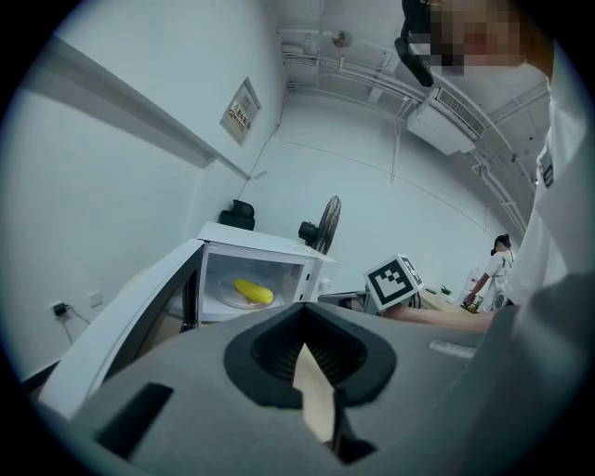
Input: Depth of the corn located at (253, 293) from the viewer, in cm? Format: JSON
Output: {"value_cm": 42.7}
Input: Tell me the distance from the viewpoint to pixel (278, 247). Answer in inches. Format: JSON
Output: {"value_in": 17.2}
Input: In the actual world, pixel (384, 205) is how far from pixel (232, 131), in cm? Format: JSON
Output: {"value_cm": 191.6}
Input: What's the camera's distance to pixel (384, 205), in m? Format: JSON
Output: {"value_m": 1.673}
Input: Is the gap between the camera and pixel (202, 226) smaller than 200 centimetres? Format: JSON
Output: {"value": true}
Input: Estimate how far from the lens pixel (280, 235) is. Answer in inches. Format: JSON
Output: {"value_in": 69.1}
